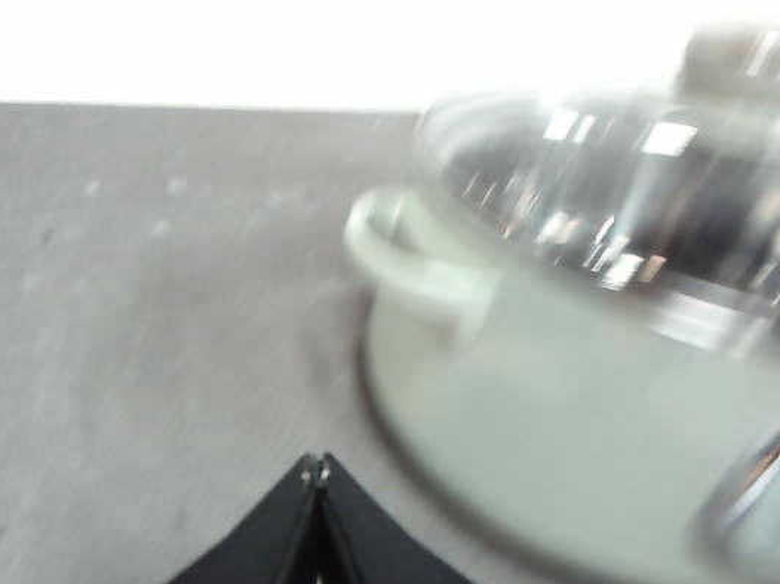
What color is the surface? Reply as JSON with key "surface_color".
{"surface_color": "gray"}
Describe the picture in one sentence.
A blurry close-up shows a pale green pot with a side handle and a shiny lid on a gray surface, with dark gripper tips at the bottom edge.
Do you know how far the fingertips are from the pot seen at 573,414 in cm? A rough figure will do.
approx 13cm
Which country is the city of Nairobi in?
Kenya
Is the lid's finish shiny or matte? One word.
Shiny
